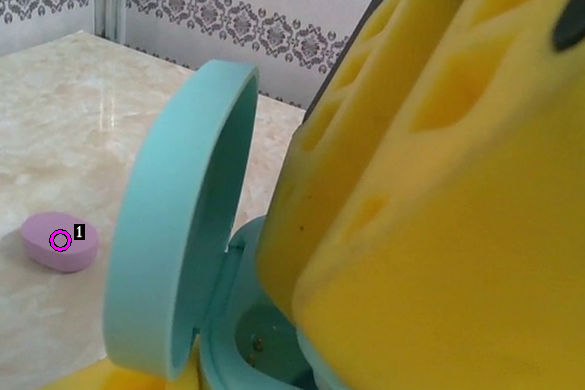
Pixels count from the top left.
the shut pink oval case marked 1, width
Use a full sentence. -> The shut pink oval case marked 1 measures 5.9 centimetres across.
